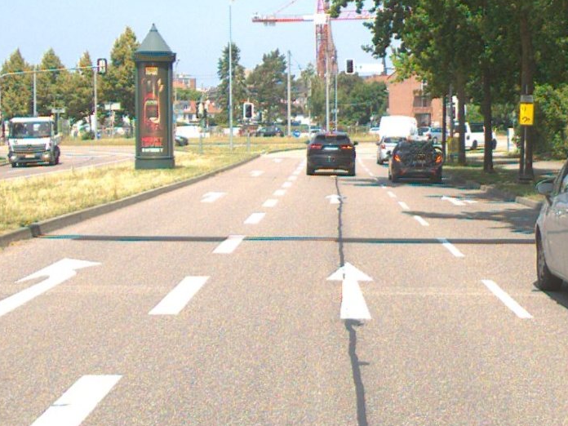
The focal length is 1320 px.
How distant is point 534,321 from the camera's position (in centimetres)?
1107

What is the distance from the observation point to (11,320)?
11138 millimetres

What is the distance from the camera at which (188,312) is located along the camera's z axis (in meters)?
11.5

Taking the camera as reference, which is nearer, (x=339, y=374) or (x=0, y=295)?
(x=339, y=374)

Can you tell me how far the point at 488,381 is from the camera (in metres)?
8.22

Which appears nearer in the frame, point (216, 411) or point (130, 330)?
point (216, 411)

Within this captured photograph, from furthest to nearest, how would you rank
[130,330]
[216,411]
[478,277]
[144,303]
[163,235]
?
[163,235], [478,277], [144,303], [130,330], [216,411]

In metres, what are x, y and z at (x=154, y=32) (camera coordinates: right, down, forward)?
(-4.99, -6.67, 51.27)

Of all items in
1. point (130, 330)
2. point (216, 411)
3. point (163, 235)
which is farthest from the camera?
point (163, 235)

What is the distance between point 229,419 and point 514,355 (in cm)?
275

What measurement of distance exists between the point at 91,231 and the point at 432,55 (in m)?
42.3

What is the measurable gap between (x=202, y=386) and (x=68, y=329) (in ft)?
9.07

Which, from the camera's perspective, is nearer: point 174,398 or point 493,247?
point 174,398

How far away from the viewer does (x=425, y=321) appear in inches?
429

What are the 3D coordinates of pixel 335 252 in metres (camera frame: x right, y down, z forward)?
(0.69, 0.49, 17.38)

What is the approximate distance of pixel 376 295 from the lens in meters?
12.7

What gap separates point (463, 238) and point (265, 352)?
10.7 meters

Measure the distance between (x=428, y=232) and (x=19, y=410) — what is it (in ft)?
45.9

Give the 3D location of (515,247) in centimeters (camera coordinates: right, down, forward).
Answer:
(324, 47, 1832)

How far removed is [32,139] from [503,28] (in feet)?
114

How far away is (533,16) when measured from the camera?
36840 millimetres

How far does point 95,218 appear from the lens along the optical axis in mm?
24222

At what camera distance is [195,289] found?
13266mm
